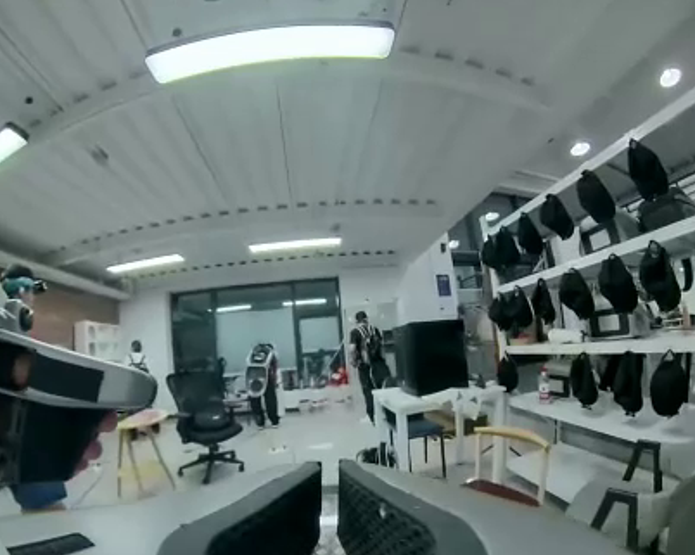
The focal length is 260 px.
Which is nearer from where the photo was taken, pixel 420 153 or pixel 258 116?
pixel 258 116

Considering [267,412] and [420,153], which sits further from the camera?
[267,412]

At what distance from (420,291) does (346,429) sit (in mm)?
2911

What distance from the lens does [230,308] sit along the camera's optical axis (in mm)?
4672

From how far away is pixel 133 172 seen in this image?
1953 mm

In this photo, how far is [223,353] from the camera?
4.399m

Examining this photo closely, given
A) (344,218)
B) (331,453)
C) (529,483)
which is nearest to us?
(529,483)

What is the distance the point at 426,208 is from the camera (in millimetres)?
3403

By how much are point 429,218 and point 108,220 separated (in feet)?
13.445

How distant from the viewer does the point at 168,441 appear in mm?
2500

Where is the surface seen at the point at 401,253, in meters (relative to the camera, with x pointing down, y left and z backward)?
(-0.465, -1.021, -4.979)

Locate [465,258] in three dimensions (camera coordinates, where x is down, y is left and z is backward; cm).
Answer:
(-45.8, -251.0, -546.7)

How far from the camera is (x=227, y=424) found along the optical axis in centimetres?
203.9

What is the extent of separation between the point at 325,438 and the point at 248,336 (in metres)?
2.583

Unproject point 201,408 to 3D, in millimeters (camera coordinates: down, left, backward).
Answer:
(1234, 1420, -2074)

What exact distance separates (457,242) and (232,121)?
16.680 ft

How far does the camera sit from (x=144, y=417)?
142.6cm

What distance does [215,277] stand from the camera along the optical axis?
4.640 m

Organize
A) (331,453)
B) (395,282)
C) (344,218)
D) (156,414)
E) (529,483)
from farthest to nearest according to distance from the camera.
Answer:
(395,282) → (344,218) → (331,453) → (156,414) → (529,483)

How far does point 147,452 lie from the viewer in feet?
6.756

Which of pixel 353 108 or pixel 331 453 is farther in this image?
pixel 331 453

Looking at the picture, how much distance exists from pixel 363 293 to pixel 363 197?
207.7cm

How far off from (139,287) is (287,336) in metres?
3.233
